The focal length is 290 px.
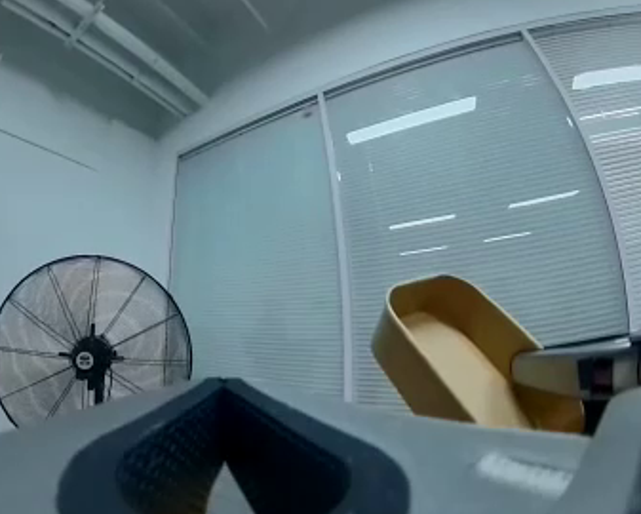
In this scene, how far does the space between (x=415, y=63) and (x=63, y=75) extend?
6.550 feet

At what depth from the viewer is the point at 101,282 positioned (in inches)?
31.79

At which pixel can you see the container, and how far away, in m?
[465,353], 0.263 m

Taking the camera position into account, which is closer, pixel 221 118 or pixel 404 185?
pixel 404 185

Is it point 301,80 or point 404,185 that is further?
point 301,80

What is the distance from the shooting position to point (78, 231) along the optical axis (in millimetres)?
1168

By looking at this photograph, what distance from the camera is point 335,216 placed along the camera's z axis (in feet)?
4.130

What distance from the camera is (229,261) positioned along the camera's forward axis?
139.7cm

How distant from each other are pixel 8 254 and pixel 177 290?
0.919 m

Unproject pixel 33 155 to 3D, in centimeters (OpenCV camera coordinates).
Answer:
(-143.3, -53.4, 92.7)

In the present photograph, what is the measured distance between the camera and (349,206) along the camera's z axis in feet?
4.117

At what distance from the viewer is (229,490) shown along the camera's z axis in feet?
3.791

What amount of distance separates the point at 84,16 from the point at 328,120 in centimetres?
133.9

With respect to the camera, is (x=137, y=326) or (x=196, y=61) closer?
(x=137, y=326)

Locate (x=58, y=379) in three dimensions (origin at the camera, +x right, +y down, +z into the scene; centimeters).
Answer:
(-85.6, 46.0, 67.4)

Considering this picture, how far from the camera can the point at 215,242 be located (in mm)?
1446

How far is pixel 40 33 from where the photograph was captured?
2.911 ft

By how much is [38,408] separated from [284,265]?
3.723ft
